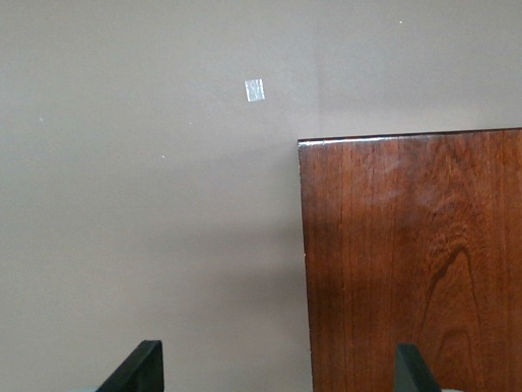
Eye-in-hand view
Query: Report the distance the box @ <429, 280> lies ahead of the fingertips along the gripper's heading. Report lengths in inches.
Result: 9.0
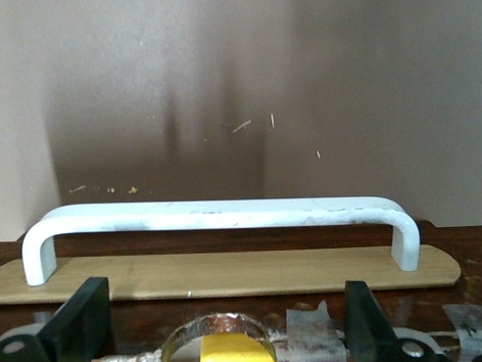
Query: Report the distance the white handle @ <217, 223> lies ahead of the fingertips along the gripper's heading. Report lengths in inches.
Result: 0.4
